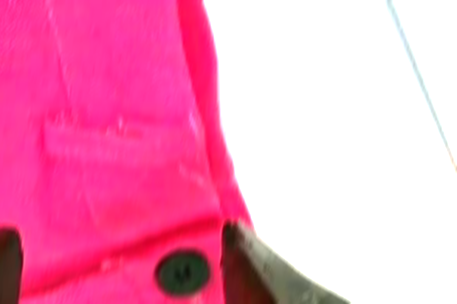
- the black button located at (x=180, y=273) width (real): 0.9 inches
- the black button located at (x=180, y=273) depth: 9.3 inches
